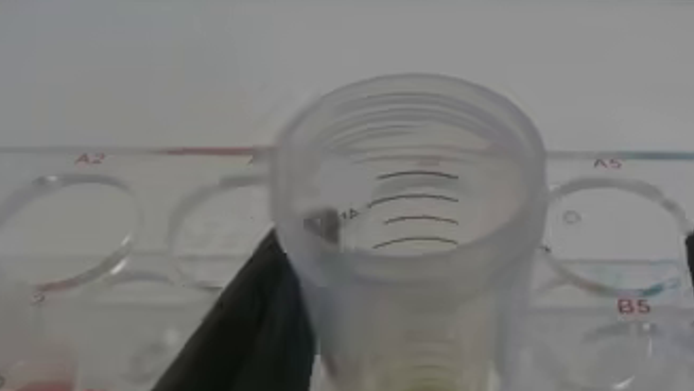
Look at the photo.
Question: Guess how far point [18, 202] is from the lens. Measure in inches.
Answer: Measured from the camera, point [18, 202] is 10.2 in away.

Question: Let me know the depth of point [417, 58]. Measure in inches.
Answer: Point [417, 58] lies at roughly 11.6 in from the camera.

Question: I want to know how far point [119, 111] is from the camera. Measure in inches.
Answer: Point [119, 111] lies at roughly 11.4 in from the camera.

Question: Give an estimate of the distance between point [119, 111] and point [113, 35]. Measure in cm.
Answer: Going straight from point [119, 111] to point [113, 35] covers 5.3 cm.

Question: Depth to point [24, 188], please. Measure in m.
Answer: The depth of point [24, 188] is 0.264 m.

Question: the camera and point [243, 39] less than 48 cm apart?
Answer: Yes

